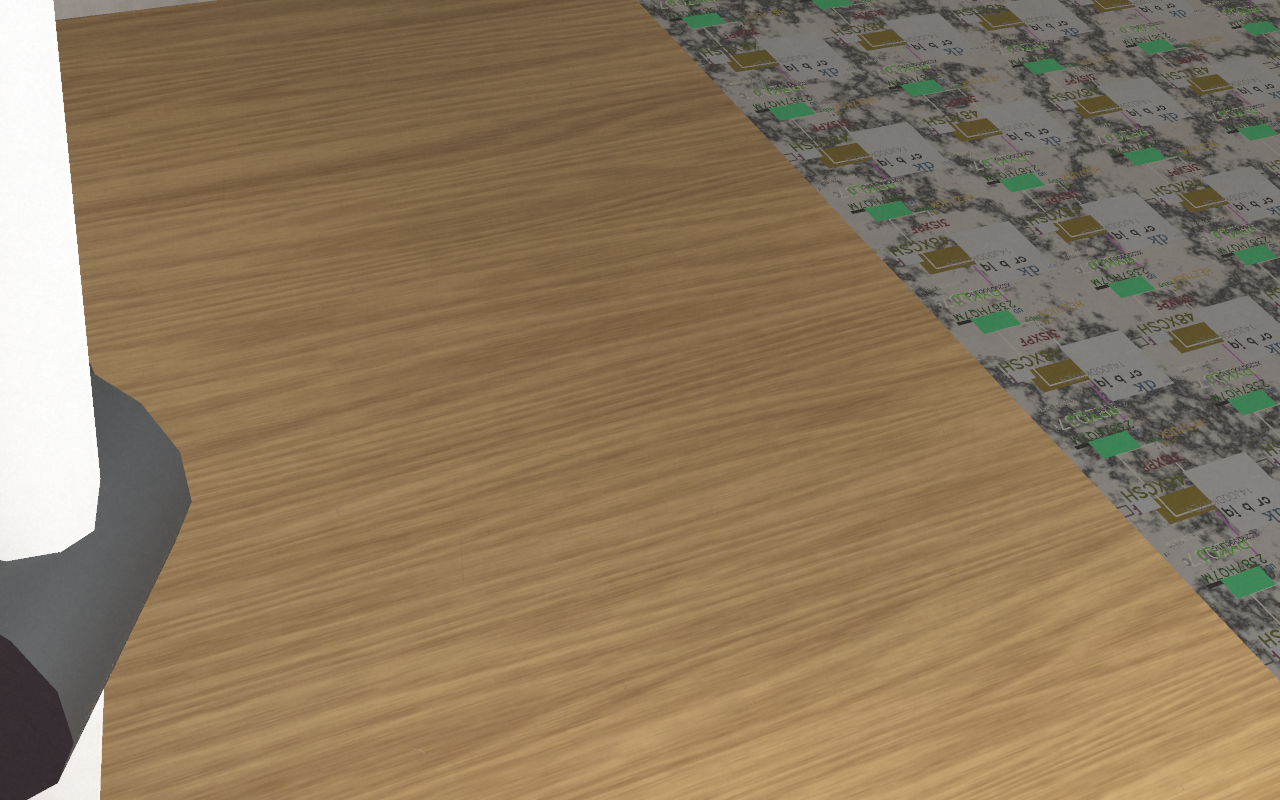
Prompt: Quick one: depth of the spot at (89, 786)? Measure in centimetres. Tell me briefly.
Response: Estimated at 45.4 centimetres.

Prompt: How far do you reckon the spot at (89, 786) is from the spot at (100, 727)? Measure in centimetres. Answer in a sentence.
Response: That's roughly 1.3 centimetres.

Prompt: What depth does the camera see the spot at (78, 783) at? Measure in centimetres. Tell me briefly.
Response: Looks like 44.6 centimetres.

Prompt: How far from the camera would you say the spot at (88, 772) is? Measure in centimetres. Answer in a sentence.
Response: I'd estimate 45.0 centimetres.

